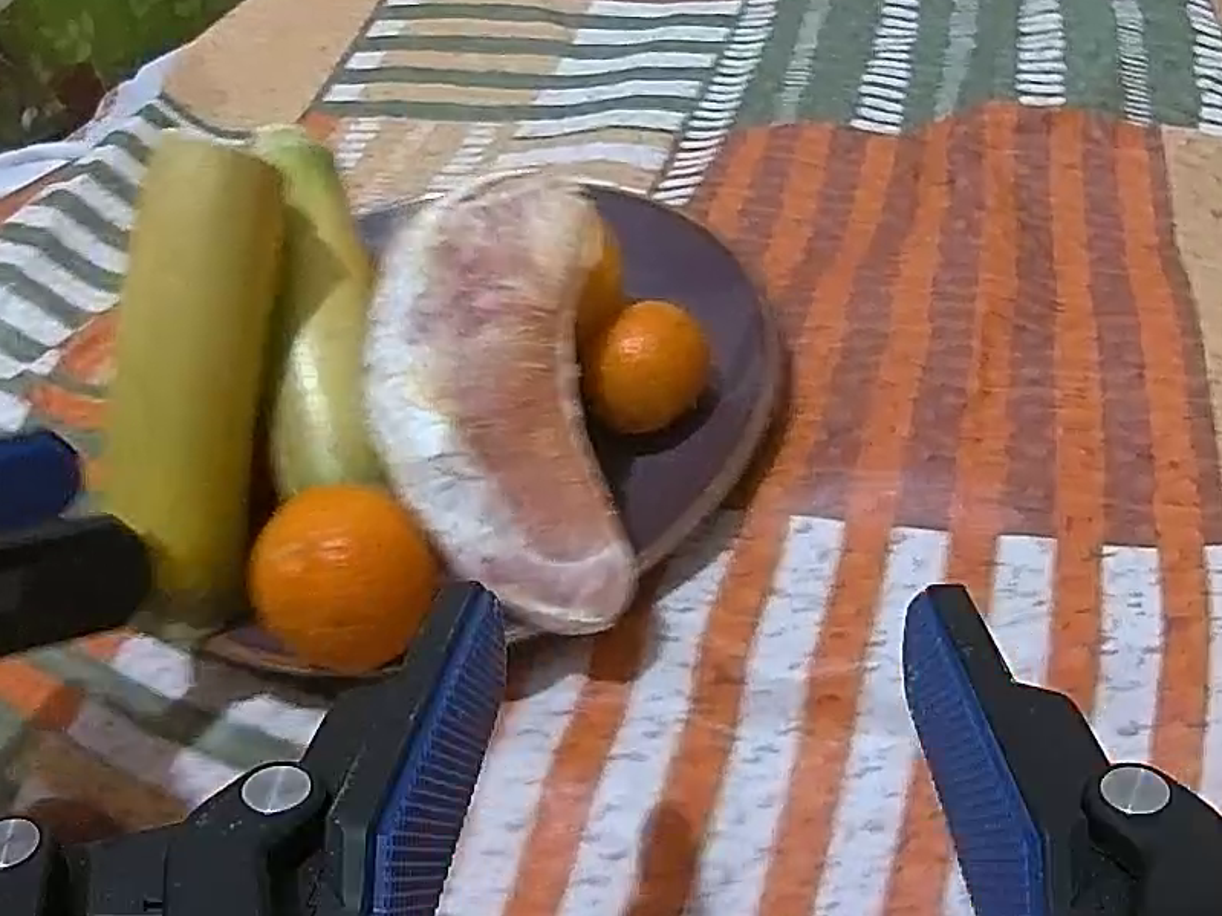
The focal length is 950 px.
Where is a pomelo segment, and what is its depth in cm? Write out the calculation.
Position in the image: (484, 398)
Endpoints: (369, 424), (580, 401)
Span in the image = √((580 - 369)² + (424 - 401)²) = 212 px
Actual span ≈ 4.5 cm
Distance = focal length · actual span / span in the image = 950 · 4.5 / 212 = 20.2 cm
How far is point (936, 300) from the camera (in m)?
0.26
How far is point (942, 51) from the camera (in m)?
0.36
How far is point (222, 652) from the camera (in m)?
0.19
